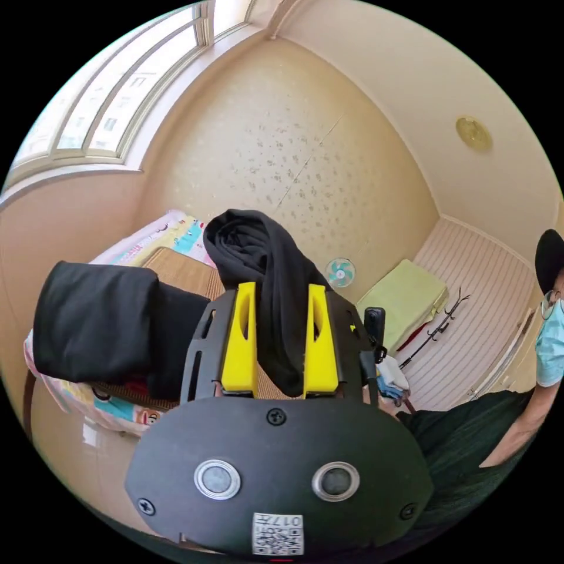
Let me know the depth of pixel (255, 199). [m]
1.747 m.
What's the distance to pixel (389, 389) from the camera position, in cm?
96.5 cm.
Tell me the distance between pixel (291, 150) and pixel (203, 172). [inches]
40.6 in.
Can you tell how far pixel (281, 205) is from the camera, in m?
1.862 m.
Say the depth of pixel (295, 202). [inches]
73.9 in.
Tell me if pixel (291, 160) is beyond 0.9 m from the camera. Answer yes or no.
Yes.
